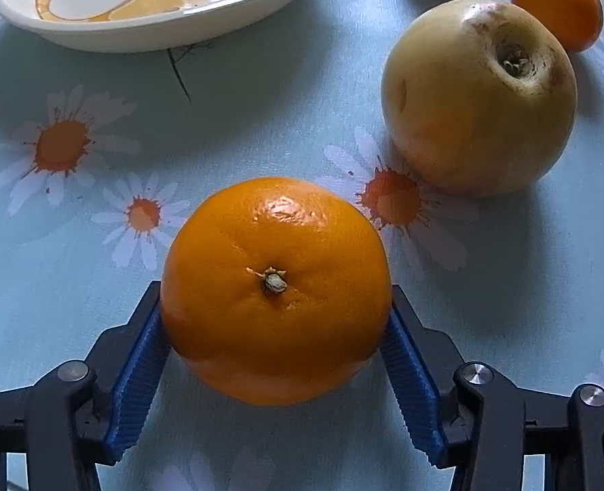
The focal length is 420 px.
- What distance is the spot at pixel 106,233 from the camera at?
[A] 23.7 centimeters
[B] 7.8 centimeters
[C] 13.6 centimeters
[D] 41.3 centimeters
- [C] 13.6 centimeters
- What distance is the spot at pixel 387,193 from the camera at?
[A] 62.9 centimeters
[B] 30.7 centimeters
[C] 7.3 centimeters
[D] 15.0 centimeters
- [D] 15.0 centimeters
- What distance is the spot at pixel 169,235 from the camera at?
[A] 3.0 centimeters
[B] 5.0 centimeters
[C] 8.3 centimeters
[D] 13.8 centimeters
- [D] 13.8 centimeters
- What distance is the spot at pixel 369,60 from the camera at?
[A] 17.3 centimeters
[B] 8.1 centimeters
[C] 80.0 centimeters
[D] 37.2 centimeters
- [A] 17.3 centimeters
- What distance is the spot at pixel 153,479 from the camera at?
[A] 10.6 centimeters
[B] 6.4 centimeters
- [A] 10.6 centimeters
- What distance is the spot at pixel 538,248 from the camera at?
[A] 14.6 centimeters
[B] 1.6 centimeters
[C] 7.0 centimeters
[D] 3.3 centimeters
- [A] 14.6 centimeters
